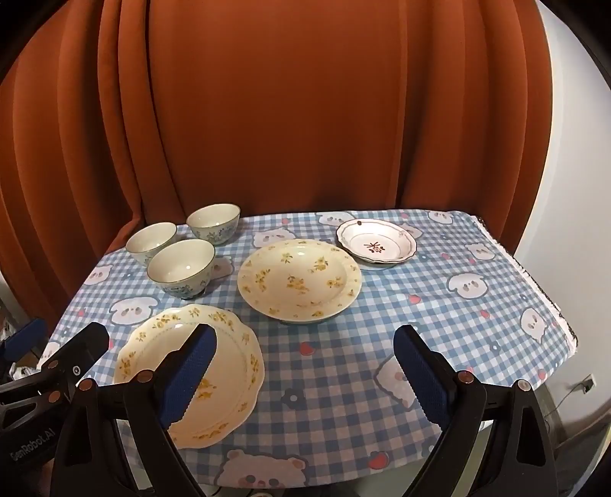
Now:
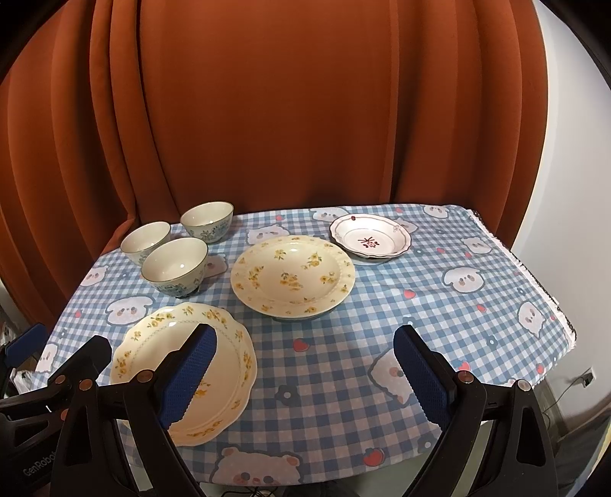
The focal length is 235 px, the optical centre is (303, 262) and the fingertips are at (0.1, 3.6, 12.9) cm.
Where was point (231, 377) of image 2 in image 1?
[237, 379]
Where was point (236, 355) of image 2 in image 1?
[242, 358]
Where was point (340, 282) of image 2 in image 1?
[347, 287]
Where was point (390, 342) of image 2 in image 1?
[393, 344]
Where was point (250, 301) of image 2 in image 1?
[257, 303]
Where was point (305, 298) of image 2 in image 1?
[312, 301]
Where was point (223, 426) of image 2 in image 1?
[230, 428]
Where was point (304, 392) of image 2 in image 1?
[310, 395]
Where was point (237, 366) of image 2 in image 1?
[243, 369]
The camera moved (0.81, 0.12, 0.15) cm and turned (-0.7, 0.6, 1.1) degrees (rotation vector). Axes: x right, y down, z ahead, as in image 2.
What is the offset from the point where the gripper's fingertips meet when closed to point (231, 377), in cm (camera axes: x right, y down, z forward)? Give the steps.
Match in image 1: (237, 379)
Lens distortion: too large to triangulate
Depth ≈ 25.5 cm
Right of the camera ≈ -8.9 cm
Down from the camera ≈ 14.1 cm
From the fingertips = (right, down, depth) - fingertips = (-8.9, 14.1, 25.5) - (0.1, 3.6, 12.9) = (-9.0, 10.5, 12.6) cm
Would closing now pinch that exact spot? no
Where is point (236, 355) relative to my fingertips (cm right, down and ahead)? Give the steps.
Match in image 1: (242, 358)
Lens distortion: small
With the camera's turn undone = (242, 358) rotated by (0.7, -0.6, -1.1) degrees = (241, 356)
Shift in x = 241 - 236 = 5 px, too small to triangulate
Depth ≈ 27.6 cm
Right of the camera ≈ -8.6 cm
Down from the camera ≈ 11.9 cm
From the fingertips = (right, down, depth) - fingertips = (-8.6, 11.9, 27.6) - (0.1, 3.6, 12.9) = (-8.7, 8.3, 14.7) cm
Would closing now pinch that exact spot? no
